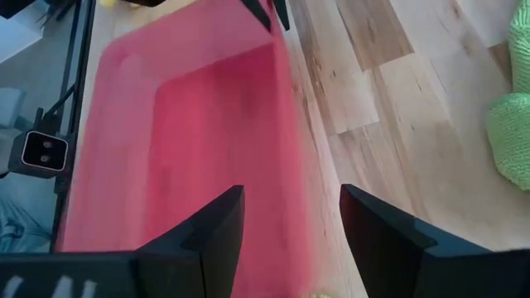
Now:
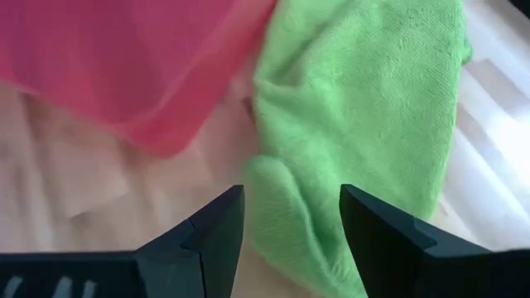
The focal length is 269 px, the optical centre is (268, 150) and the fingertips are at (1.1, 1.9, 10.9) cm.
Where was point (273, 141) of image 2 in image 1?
out of view
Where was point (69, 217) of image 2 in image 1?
[338, 133]
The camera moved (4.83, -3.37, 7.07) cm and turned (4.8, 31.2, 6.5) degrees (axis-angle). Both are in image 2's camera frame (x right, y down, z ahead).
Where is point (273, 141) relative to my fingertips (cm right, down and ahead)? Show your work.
Same point in image 1: out of view, so can't triangulate
Depth by eye ≈ 16.5 cm
Right of the camera = (x - centre x) × depth / focal length = (273 - 268) × 16.5 / 269 = 0.3 cm
Down from the camera = (y - centre y) × depth / focal length = (141 - 150) × 16.5 / 269 = -0.6 cm
Offset = (right, down, depth) - fingertips = (0.3, -0.6, 16.5) - (1.1, 1.9, 10.9) = (-0.8, -2.5, 5.6) cm
Would the fingertips close on that exact spot? no
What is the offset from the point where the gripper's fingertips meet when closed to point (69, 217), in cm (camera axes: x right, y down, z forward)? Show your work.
Same point in image 1: (338, 133)
Lens distortion: small
Corrected for the turn = (338, 133) rotated by (-4.8, -31.2, -6.5) degrees = (187, 157)
Shift in x = 187 - 69 = 118 px
Pixels from centre = 187 - 268 = -81 px
Depth = (focal length × move right - pixels from centre × move ahead) / shift = (269 × 4.83 - (-81) × 7.07) / 118 = (1299.27 - (-572.67)) / 118 = 1871.94 / 118 = 15.9 cm
Right of the camera ≈ -12.0 cm
Down from the camera ≈ 4.0 cm
Offset = (right, down, depth) - fingertips = (-12.0, 4.0, 15.9) - (1.1, 1.9, 10.9) = (-13.1, 2.1, 5.0) cm
Would the fingertips close on that exact spot? no
